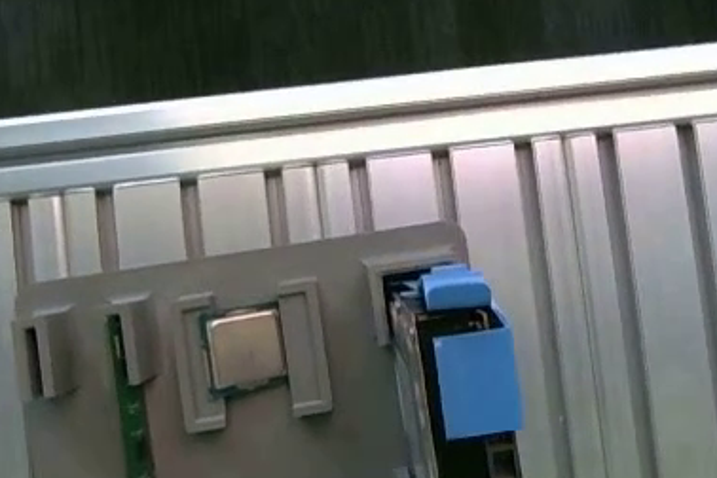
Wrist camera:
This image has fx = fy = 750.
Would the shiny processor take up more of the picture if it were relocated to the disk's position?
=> yes
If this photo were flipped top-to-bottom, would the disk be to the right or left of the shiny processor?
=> right
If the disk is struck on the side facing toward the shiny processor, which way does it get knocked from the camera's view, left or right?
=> right
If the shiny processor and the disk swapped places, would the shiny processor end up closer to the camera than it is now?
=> yes
